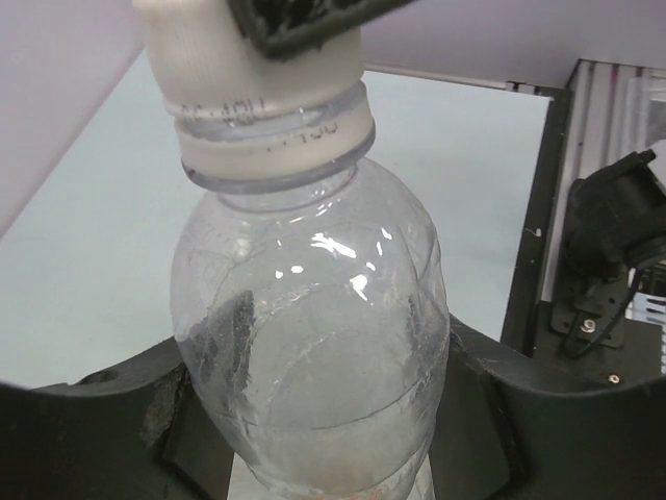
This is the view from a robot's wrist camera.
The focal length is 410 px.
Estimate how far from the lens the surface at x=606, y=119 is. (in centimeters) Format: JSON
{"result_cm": 53.5}
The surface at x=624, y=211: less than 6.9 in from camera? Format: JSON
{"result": false}
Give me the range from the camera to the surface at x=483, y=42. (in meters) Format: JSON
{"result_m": 0.596}
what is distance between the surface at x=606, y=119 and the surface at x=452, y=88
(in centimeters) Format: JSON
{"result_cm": 20.9}
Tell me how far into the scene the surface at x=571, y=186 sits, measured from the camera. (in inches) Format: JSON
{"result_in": 19.4}
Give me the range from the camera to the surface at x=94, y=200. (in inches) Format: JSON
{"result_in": 23.6}
